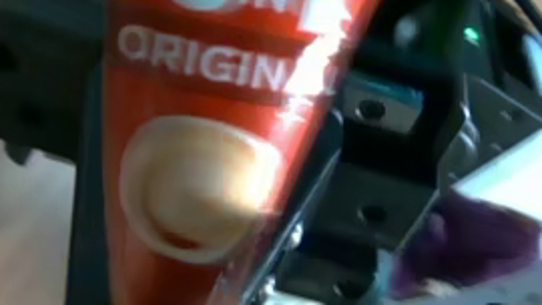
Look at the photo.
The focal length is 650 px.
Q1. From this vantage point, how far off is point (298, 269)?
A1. 16.7 cm

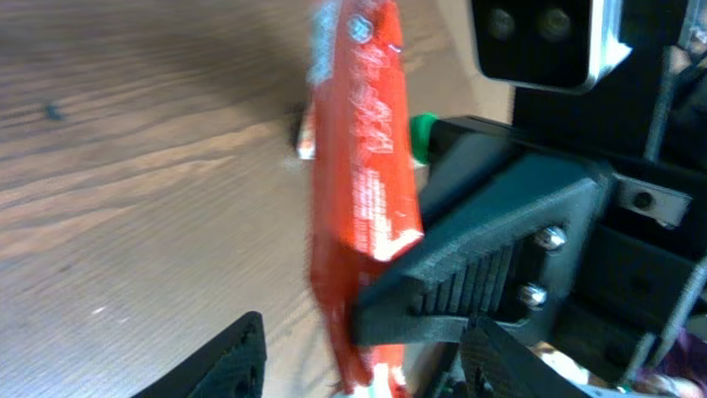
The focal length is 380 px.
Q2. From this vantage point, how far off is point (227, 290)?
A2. 33.6 cm

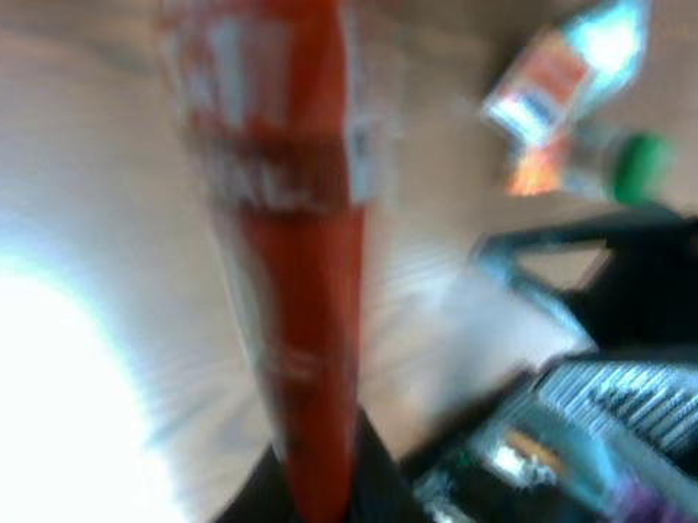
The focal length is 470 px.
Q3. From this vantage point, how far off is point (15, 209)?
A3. 17.4 cm

